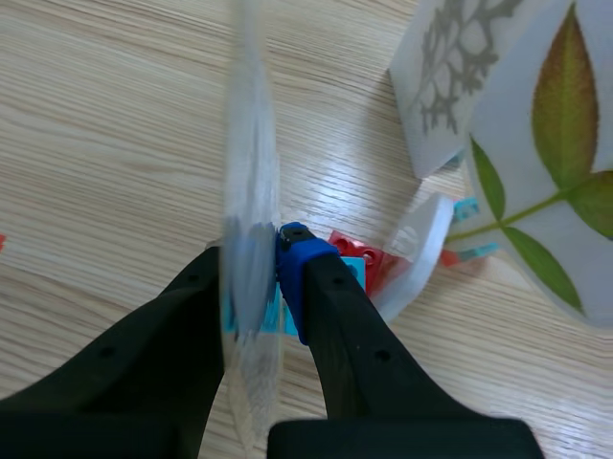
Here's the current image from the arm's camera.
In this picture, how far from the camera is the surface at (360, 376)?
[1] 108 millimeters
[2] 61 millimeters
[2] 61 millimeters
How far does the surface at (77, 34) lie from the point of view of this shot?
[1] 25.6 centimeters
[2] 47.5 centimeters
[1] 25.6 centimeters
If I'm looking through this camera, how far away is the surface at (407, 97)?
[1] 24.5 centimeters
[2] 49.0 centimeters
[1] 24.5 centimeters
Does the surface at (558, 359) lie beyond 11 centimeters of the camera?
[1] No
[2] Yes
[2] Yes
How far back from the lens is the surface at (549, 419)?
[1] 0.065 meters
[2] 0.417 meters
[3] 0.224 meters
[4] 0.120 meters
[3] 0.224 meters
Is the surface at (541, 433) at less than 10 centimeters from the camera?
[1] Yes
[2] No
[2] No
